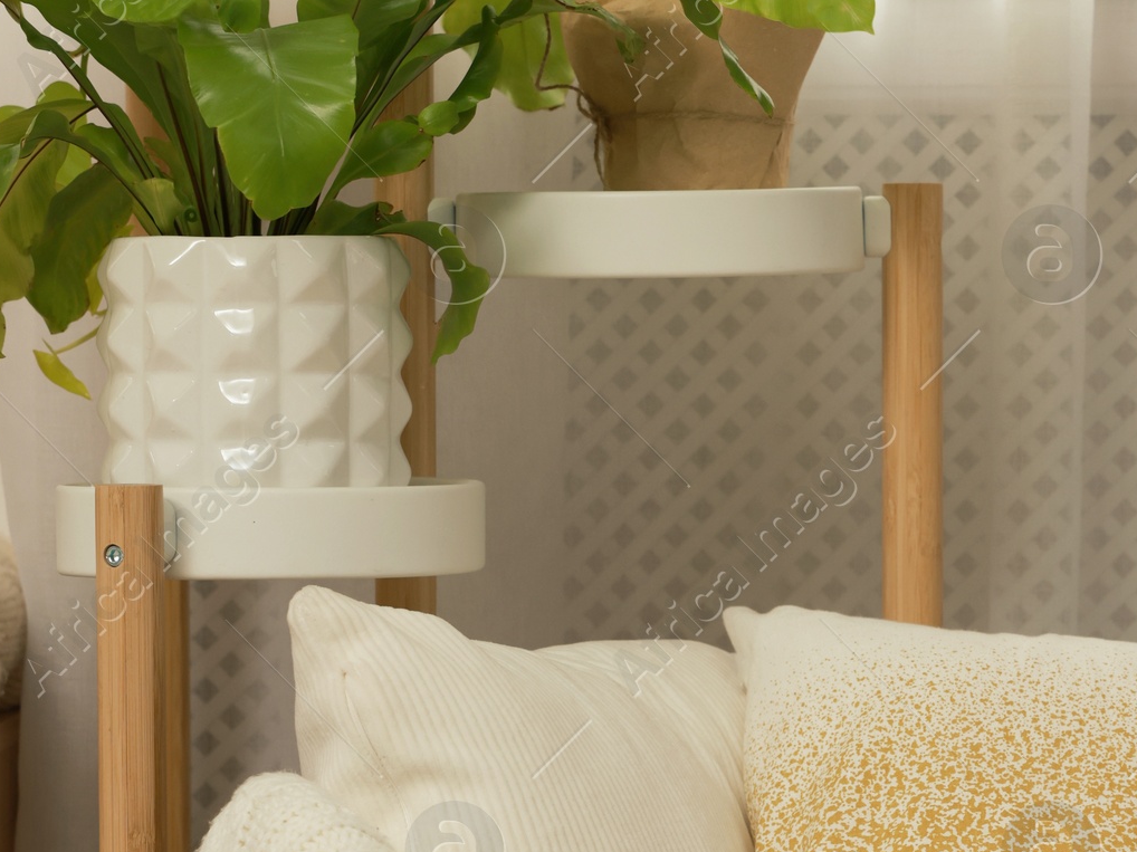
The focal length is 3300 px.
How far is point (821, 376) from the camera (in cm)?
200.4
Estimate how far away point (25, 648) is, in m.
1.949
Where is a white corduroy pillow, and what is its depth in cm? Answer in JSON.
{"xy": [536, 772], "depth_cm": 162.0}
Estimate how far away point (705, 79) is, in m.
1.749
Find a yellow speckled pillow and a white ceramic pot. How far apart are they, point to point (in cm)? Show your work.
Yellow speckled pillow: at (1026, 787), depth ≈ 162.0 cm
White ceramic pot: at (255, 361), depth ≈ 165.5 cm
Difference in the image plane ≈ 43.9 cm
Depth difference = 165.5 - 162.0 = 3.5 cm
Straight-line distance = √(difference in the image plane² + depth difference²) = √(43.9² + 3.5²) = 44.0 cm
